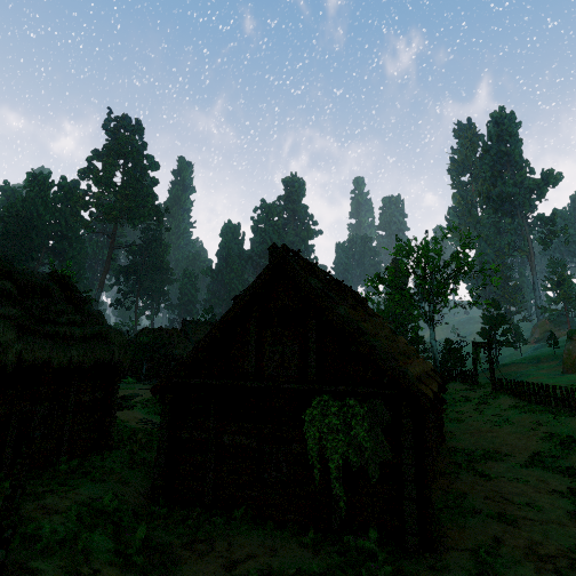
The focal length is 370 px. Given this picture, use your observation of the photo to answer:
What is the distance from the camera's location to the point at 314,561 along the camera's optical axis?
28.9ft

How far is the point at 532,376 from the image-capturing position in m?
43.2

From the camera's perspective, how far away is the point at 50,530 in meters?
7.38

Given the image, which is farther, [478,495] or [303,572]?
[478,495]

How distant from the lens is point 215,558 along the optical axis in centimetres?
900

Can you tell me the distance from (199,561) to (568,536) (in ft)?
30.9

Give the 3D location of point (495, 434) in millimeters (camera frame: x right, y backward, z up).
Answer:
(11366, -20134, -7890)

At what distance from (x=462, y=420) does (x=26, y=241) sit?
76184 mm

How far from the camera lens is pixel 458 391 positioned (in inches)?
1160

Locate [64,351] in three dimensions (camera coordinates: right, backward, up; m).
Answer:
(-7.06, -12.21, -1.93)

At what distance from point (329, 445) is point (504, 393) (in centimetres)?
2179

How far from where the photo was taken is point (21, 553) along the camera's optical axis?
265 inches

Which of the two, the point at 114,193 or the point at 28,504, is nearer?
the point at 28,504

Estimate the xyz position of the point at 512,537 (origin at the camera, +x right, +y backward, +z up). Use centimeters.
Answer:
(588, -983, -644)

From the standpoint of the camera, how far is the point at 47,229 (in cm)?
7477

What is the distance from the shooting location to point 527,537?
387 inches

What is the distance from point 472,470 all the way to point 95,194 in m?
84.1

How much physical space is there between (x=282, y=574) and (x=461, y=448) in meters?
13.7

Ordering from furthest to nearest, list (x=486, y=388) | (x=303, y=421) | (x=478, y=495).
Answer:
1. (x=486, y=388)
2. (x=478, y=495)
3. (x=303, y=421)

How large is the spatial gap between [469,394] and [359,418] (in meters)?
21.8

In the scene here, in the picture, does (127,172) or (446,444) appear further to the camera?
(127,172)

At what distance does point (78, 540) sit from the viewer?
7450 mm

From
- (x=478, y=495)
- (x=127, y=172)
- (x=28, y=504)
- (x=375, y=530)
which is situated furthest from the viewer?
(x=127, y=172)
